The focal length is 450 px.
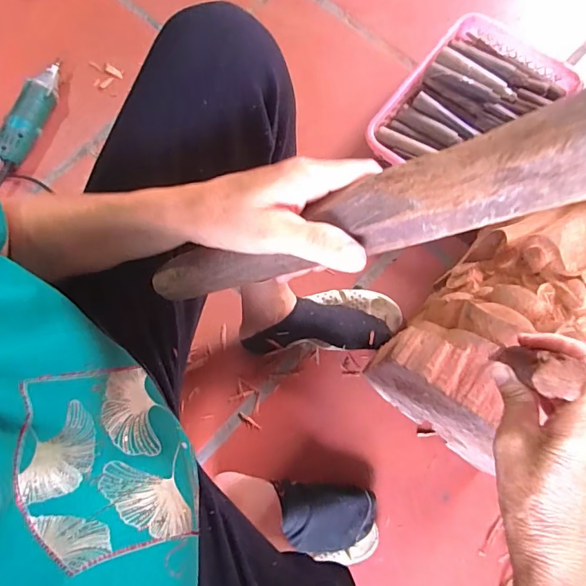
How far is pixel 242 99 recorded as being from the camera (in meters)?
0.35

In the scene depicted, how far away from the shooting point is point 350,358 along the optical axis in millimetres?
700

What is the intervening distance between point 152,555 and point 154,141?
0.30m

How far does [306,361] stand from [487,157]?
0.51m

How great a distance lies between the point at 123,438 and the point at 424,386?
0.27 meters

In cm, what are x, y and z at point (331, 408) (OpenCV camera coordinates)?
(5.8, 17.3, 68.9)

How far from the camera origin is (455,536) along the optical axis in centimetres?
64.2

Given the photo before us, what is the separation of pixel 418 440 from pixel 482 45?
66.2cm

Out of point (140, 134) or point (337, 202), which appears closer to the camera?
point (337, 202)

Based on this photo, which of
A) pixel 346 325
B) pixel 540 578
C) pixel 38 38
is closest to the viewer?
pixel 540 578

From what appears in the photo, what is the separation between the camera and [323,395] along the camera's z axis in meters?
0.69

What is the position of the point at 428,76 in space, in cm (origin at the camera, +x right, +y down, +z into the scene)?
(21.9, -35.0, 73.0)

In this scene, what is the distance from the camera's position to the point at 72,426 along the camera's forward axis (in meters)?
0.28

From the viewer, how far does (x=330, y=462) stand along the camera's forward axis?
0.67 metres

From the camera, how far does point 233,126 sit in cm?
36.1

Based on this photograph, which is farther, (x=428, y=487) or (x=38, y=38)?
(x=38, y=38)

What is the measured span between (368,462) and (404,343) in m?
0.30

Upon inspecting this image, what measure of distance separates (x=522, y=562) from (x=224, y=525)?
247 millimetres

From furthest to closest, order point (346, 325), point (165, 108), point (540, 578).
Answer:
1. point (346, 325)
2. point (165, 108)
3. point (540, 578)

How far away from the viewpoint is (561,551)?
262mm

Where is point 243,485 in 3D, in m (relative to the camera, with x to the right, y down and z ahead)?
(-0.066, 0.254, 0.609)

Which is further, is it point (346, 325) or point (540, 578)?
point (346, 325)

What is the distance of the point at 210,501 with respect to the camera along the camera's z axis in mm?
433
